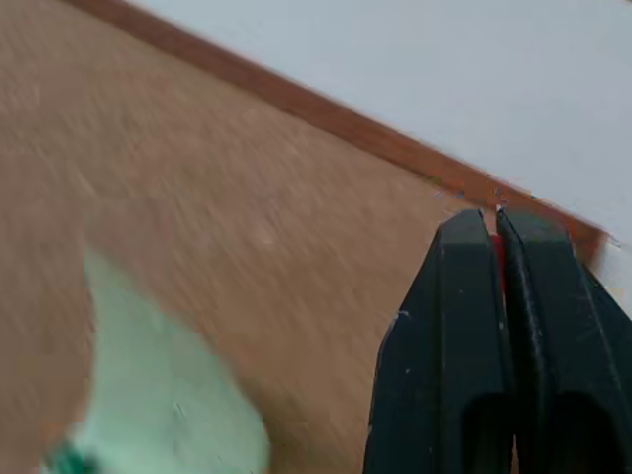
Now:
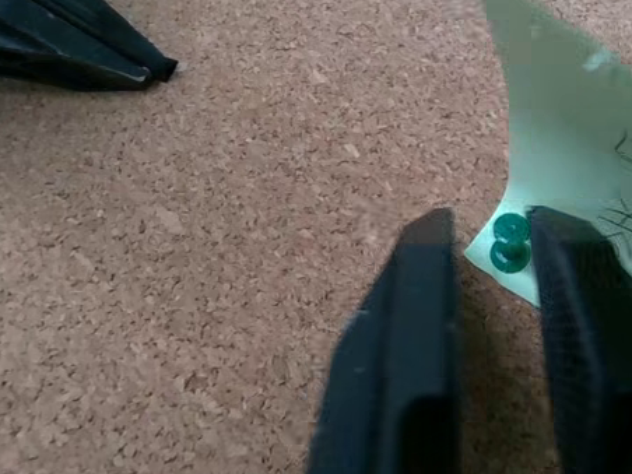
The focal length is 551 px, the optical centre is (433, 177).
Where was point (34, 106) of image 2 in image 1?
out of view
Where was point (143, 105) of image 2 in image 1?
out of view
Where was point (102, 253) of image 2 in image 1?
out of view
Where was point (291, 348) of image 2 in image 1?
out of view
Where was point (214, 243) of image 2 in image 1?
out of view
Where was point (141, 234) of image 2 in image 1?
out of view
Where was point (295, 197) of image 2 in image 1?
out of view
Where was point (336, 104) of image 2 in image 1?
out of view
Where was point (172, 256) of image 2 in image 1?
out of view
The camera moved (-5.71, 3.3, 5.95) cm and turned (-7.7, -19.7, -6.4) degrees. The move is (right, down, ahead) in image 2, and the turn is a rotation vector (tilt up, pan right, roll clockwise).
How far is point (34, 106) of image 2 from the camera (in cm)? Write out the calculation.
Match in image 1: out of view, so can't triangulate
Estimated depth ≈ 13.4 cm
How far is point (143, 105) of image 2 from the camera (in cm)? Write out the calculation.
Match in image 1: out of view, so can't triangulate
Estimated depth ≈ 13.5 cm
